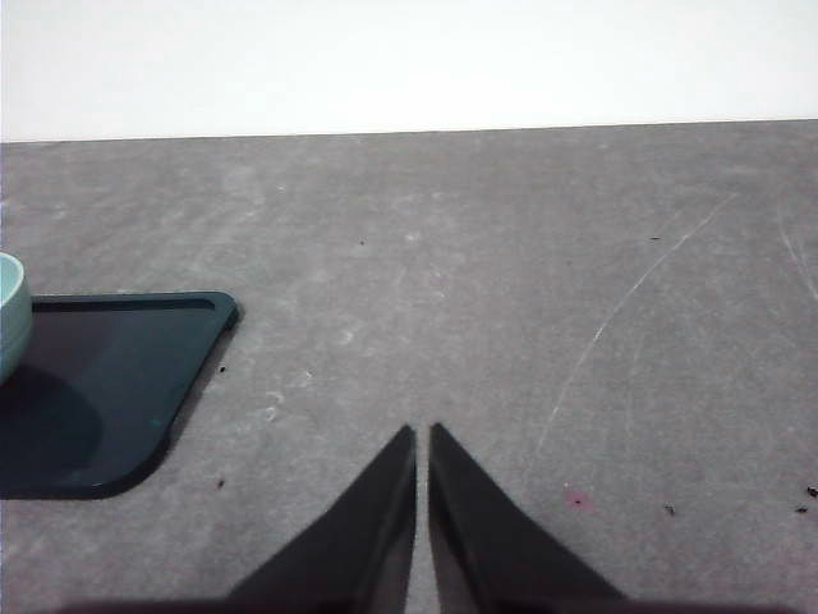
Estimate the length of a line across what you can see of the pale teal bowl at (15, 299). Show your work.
True size ≈ 6.0 cm
Opposite edges: (15, 259), (15, 367)
Size in pixels = 367 - 259 = 108 px
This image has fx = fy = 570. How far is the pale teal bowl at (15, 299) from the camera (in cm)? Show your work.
Distance from the camera = focal length * true size / size in pixels = 570 * 6.0 / 108 = 31.7 cm
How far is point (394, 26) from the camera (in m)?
0.63
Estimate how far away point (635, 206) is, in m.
0.49
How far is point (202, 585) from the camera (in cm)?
22.2
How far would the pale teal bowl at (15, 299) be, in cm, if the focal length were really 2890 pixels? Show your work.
Distance from the camera = focal length * true size / size in pixels = 2890 * 6.0 / 108 = 160.6 cm
